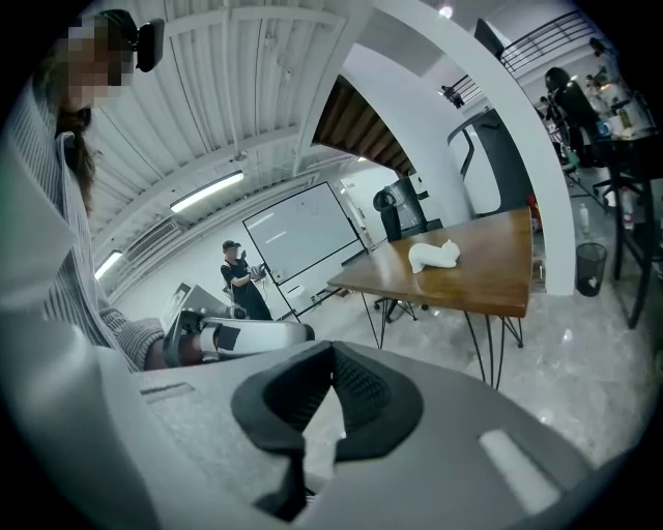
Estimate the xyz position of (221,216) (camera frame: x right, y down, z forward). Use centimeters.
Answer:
(-230.9, -98.7, 277.9)

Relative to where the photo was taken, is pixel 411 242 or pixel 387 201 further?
pixel 387 201

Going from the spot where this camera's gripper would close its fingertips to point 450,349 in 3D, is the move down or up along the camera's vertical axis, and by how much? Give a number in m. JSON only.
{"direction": "down", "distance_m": 0.515}

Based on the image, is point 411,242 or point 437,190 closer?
point 411,242

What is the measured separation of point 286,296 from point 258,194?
221.5 cm

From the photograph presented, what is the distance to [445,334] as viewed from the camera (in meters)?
0.951

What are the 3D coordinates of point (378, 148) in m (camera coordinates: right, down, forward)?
(0.866, -2.179, 2.486)

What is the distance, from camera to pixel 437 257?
16.35 inches

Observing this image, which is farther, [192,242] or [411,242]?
[192,242]

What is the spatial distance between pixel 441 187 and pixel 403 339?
1437 millimetres

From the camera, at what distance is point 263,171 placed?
2.680m

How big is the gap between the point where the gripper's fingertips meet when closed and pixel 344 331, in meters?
1.907

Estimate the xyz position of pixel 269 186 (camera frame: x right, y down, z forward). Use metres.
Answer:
(-1.460, -1.811, 3.294)

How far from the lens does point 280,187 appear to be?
3.098 metres

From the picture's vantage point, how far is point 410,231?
2.468m

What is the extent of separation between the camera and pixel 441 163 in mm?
1210

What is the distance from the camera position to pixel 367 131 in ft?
7.207

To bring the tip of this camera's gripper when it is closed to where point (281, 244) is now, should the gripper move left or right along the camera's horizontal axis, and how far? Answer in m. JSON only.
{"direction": "left", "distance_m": 0.582}

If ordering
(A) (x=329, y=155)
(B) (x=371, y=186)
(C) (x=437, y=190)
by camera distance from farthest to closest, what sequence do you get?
(B) (x=371, y=186) > (A) (x=329, y=155) > (C) (x=437, y=190)

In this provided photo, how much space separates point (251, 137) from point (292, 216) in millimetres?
1476

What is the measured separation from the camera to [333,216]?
74.73 inches

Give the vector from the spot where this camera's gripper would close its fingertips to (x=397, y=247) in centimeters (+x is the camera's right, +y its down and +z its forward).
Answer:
(40.6, -15.5, 81.5)

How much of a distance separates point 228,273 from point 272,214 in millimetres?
862

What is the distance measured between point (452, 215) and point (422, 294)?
1.407m

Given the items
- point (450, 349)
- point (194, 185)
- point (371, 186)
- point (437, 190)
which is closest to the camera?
point (450, 349)

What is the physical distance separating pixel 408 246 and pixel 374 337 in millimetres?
1056

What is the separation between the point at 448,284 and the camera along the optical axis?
33.3 centimetres
